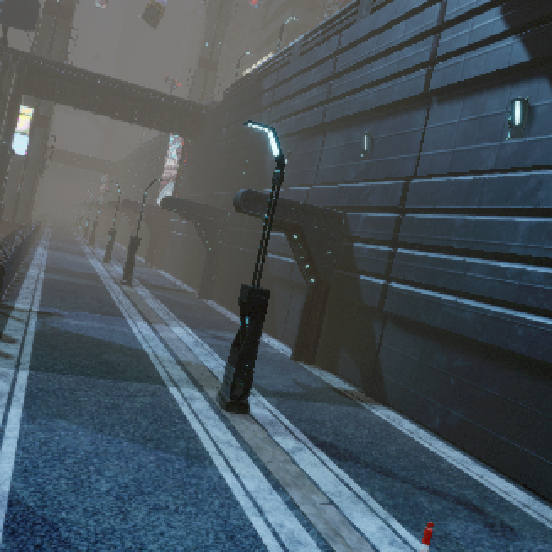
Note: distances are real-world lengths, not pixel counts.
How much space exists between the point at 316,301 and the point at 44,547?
12853mm

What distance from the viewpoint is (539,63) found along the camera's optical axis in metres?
11.4

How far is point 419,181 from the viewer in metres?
14.3

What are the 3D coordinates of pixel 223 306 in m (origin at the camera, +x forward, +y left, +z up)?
(27.46, 2.73, -1.44)

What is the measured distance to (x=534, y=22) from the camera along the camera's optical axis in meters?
11.6

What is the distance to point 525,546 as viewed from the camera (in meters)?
8.04

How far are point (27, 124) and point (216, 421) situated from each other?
99.2 ft

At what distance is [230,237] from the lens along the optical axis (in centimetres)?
2765

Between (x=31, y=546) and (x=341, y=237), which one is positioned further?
(x=341, y=237)

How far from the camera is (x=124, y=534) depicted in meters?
5.89

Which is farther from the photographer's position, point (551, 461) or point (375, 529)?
point (551, 461)

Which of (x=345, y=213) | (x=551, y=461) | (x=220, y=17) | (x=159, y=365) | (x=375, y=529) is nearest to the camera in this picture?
(x=375, y=529)

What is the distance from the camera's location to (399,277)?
47.2 ft

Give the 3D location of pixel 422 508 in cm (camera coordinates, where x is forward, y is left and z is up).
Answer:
(845, -214, -342)

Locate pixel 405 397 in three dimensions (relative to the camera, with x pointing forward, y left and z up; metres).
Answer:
(13.74, -3.14, -2.92)

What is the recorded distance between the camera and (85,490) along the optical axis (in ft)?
21.6

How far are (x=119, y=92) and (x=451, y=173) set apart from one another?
2749 cm

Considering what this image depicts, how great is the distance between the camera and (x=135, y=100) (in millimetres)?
35309

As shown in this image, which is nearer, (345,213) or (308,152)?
(345,213)

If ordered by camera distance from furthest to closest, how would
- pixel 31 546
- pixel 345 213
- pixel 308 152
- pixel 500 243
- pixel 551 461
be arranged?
pixel 308 152 → pixel 345 213 → pixel 500 243 → pixel 551 461 → pixel 31 546

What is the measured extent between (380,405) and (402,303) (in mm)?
2667

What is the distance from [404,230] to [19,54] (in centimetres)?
2949

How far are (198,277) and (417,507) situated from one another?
2528cm
